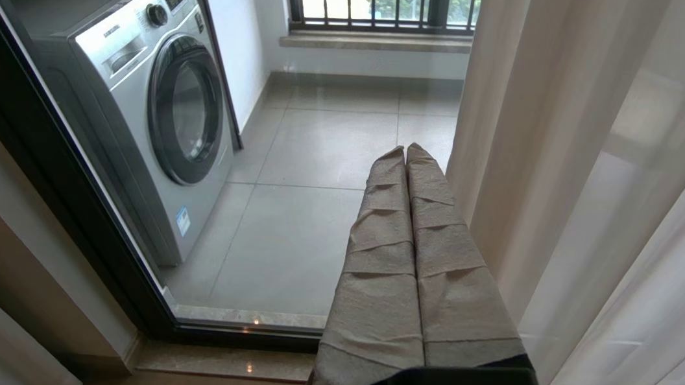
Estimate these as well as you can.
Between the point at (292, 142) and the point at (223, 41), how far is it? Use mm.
477
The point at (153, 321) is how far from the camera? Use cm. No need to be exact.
117
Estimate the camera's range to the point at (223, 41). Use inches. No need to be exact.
61
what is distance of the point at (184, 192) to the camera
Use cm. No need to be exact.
134
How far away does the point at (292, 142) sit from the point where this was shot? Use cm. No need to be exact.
180
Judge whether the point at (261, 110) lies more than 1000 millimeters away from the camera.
yes
